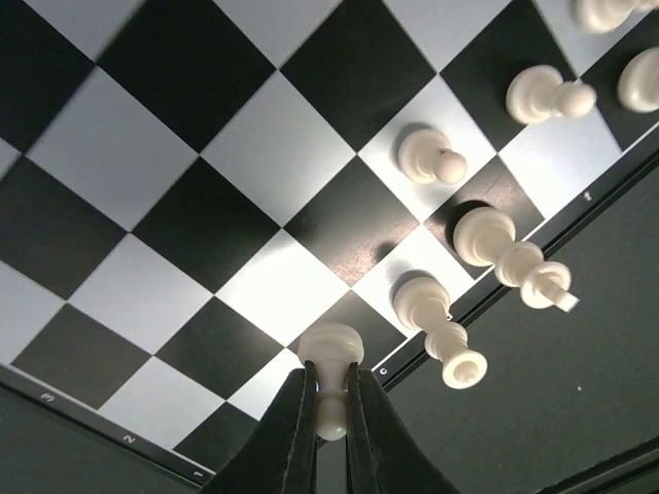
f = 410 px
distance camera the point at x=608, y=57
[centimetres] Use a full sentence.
Measured from the camera, the point at x=608, y=57 is 11.8 centimetres away.
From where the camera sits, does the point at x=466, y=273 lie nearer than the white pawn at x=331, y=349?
no
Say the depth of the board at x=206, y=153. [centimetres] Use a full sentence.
The board at x=206, y=153 is at a depth of 11.2 centimetres.
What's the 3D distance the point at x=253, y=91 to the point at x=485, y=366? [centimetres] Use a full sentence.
Measured in 3D, the distance from the point at x=253, y=91 to the point at x=485, y=366 is 9.6 centimetres.
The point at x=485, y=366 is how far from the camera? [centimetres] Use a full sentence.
From the lens, the point at x=485, y=366 is about 10.8 centimetres away.
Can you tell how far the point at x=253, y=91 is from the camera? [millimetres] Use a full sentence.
Measured from the camera, the point at x=253, y=91 is 107 millimetres away.
